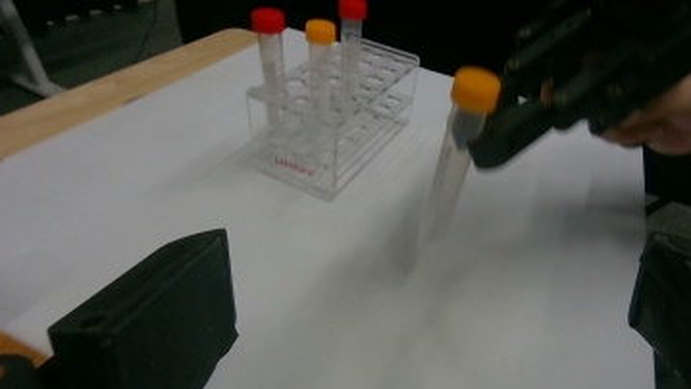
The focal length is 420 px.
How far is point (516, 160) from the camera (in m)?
0.427
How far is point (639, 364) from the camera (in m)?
0.269
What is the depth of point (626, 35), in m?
0.202
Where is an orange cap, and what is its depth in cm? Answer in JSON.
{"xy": [476, 83], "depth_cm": 18.2}
